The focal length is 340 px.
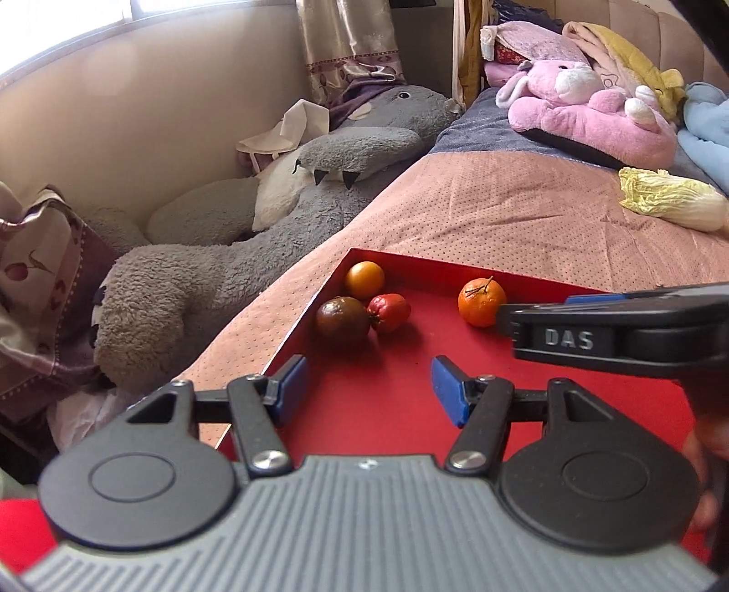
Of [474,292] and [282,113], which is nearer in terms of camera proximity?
[474,292]

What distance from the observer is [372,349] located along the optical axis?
25.5 centimetres

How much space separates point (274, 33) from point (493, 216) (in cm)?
130.0

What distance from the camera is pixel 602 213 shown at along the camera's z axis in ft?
1.263

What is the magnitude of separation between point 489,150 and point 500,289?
0.421 m

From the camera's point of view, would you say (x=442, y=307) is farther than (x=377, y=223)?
No

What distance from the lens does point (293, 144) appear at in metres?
1.066

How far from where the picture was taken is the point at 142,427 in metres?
0.064

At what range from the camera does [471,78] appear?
1.142 metres

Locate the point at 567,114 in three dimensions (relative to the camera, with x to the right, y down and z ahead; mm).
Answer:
(373, -313, 505)

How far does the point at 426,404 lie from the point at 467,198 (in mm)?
284

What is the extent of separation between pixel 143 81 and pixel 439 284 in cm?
108.3

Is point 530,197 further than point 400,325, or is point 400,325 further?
point 530,197

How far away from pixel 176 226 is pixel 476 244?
795 millimetres

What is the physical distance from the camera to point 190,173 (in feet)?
3.272

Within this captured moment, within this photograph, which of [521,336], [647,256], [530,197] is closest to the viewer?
[521,336]

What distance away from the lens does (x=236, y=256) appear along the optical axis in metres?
0.737

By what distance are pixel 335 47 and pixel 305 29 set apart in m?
0.162

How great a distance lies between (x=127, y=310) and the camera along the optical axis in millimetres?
475

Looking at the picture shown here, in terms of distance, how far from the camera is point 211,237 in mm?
844

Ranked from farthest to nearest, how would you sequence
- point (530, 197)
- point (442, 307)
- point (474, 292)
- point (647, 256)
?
point (530, 197)
point (647, 256)
point (442, 307)
point (474, 292)

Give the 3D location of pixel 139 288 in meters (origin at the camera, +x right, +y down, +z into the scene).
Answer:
(-0.421, 0.015, 0.515)

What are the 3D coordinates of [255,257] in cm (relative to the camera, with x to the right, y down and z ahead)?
(-25.9, -5.2, 73.3)
